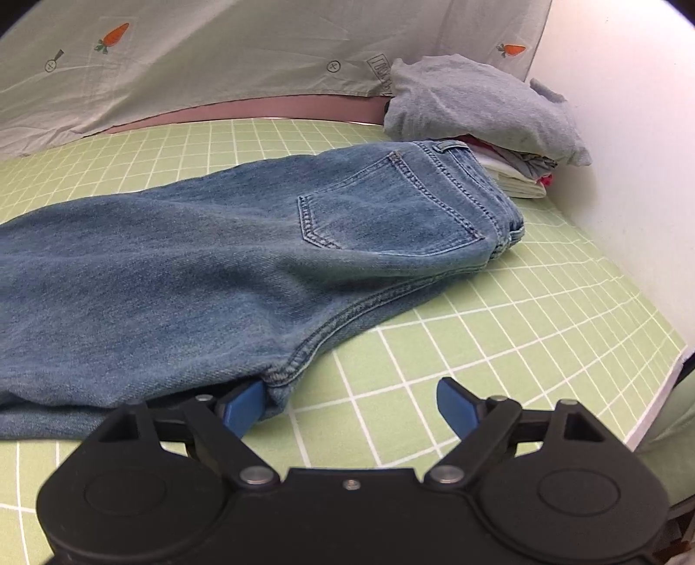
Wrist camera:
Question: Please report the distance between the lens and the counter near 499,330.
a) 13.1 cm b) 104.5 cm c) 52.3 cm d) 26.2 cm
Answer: d) 26.2 cm

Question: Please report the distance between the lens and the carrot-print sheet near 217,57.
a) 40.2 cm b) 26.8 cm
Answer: a) 40.2 cm

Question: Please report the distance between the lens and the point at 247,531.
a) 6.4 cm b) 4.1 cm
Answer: b) 4.1 cm

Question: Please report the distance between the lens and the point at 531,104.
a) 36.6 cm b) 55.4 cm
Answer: a) 36.6 cm

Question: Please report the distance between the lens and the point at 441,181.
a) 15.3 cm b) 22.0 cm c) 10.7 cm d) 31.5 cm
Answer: d) 31.5 cm

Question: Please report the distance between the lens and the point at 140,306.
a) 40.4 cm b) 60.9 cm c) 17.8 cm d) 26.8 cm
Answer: c) 17.8 cm

